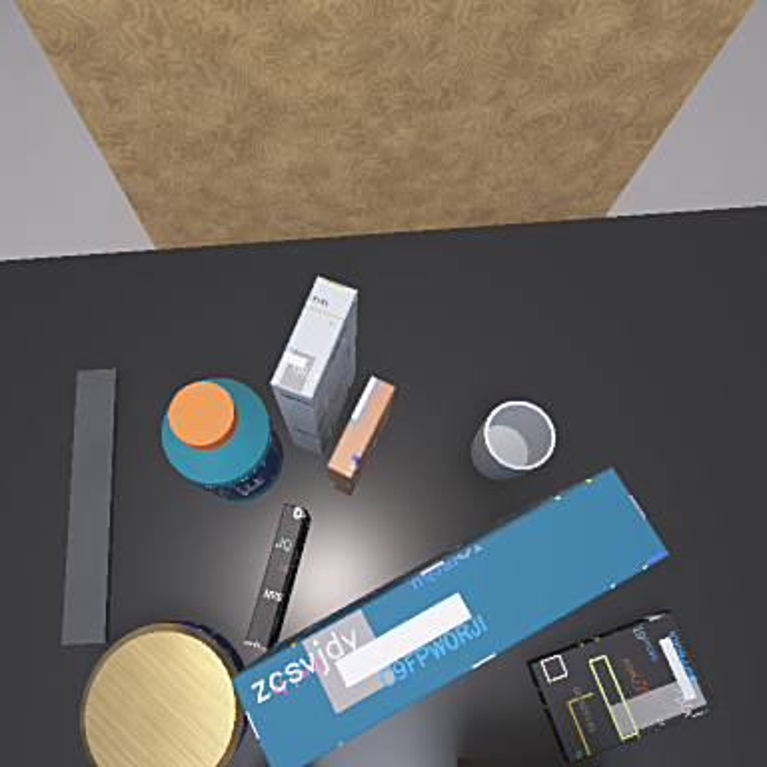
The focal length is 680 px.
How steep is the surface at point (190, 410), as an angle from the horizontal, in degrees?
0

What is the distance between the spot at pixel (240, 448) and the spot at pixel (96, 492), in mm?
130

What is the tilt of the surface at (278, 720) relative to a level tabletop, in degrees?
0

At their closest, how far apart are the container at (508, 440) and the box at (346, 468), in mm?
52

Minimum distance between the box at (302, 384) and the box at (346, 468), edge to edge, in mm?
13

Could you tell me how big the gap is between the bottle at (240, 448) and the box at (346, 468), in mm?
32

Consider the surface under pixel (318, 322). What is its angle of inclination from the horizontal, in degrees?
0

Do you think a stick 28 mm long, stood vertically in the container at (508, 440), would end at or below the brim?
Yes

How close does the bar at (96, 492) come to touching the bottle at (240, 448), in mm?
49

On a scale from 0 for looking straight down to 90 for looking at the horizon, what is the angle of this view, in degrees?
17

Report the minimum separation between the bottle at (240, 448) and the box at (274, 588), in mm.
21

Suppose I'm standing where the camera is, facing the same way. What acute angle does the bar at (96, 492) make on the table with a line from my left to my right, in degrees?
86

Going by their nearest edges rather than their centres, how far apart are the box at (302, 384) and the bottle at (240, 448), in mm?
7

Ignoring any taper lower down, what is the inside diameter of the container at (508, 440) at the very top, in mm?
34

